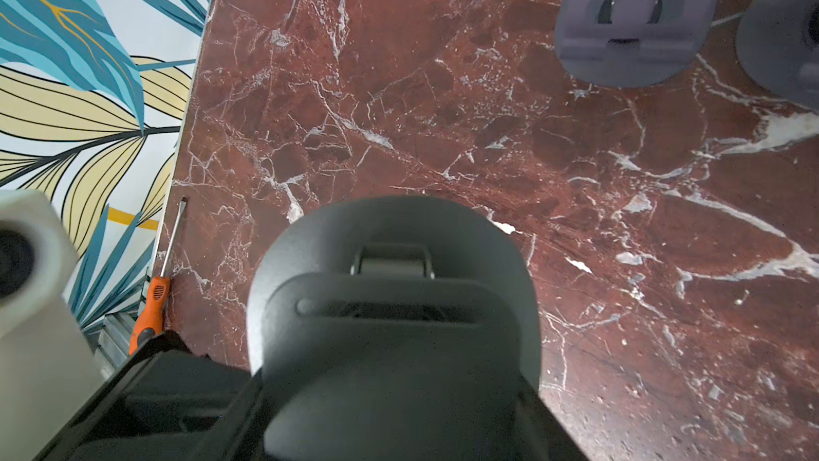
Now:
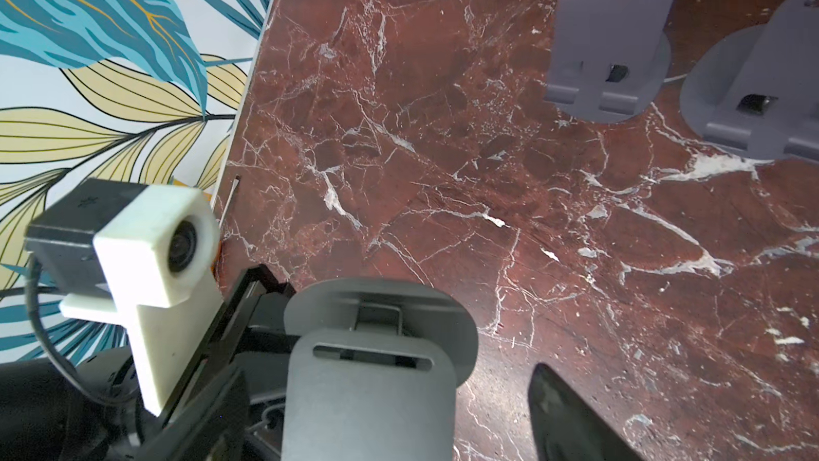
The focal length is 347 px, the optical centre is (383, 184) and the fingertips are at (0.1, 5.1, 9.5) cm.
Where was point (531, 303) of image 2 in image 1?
[559, 331]
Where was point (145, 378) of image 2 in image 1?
out of view
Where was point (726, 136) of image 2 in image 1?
out of view
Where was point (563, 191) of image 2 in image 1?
[589, 181]
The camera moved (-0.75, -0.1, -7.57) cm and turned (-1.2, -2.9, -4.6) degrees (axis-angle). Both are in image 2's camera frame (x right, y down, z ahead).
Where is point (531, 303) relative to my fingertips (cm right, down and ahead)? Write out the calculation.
Same point in image 1: (559, 331)
Lens distortion: small
Corrected for the turn = (559, 331) rotated by (1.2, 2.9, 4.6) degrees = (567, 341)
Parallax in y = 341 − 303 = 38 px
Pixels from centre = 341 − 184 = 157 px
Depth = (focal length × move down − pixels from centre × move ahead) ÷ parallax = (347 × (-0.1) − 157 × (-7.57)) ÷ 38 = (-34.7 − (-1188.49)) ÷ 38 = 1153.79 ÷ 38 = 30.4 cm
Right of the camera ≈ 13.0 cm
Down from the camera ≈ 9.8 cm
From the fingertips = (right, down, depth) − fingertips = (13.0, 9.8, 30.4) − (0.1, 5.1, 9.5) = (12.9, 4.7, 20.9) cm
Between the fingers? no
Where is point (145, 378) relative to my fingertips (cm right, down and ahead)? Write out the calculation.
Same point in image 1: out of view, so can't triangulate
Depth by eye ≈ 13.5 cm
Right of the camera ≈ -9.3 cm
Down from the camera ≈ 7.1 cm
From the fingertips = (right, down, depth) − fingertips = (-9.3, 7.1, 13.5) − (0.1, 5.1, 9.5) = (-9.4, 2.0, 4.0) cm
Between the fingers? no
